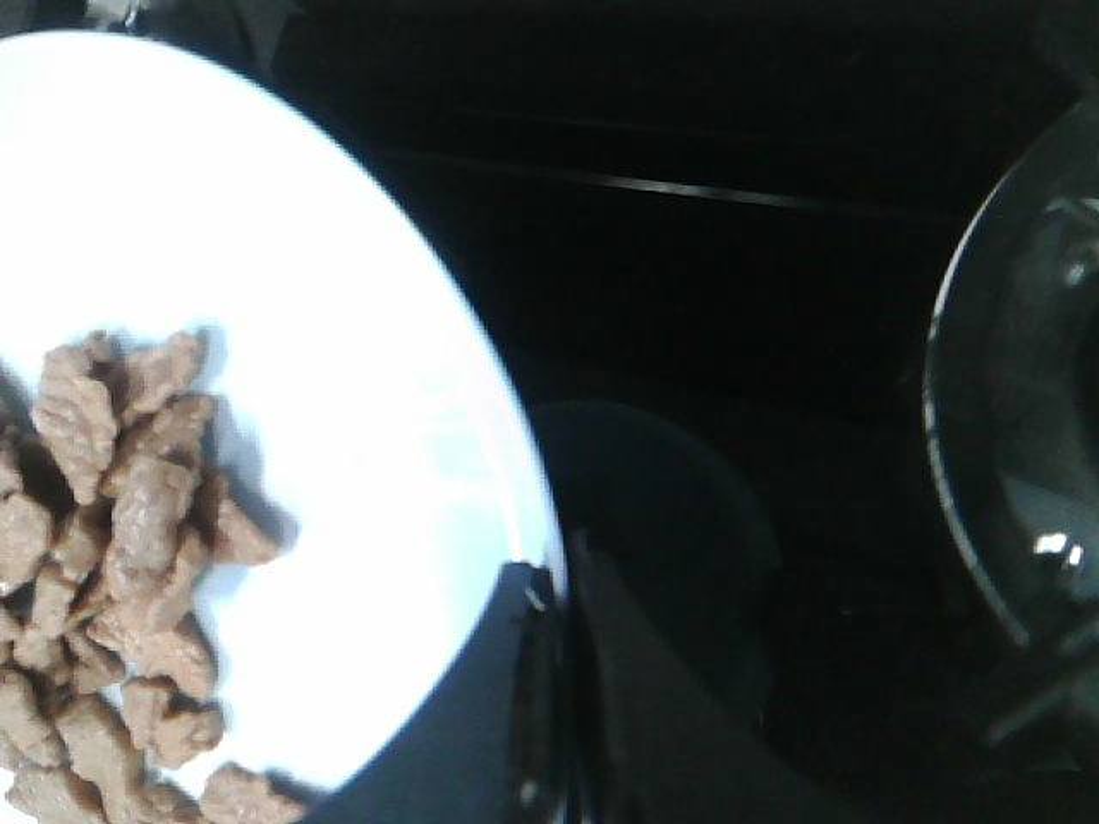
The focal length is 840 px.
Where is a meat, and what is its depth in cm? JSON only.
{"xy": [71, 412], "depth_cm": 16.8}
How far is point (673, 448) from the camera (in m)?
0.23
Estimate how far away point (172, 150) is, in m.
0.15
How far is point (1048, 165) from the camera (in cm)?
20.6
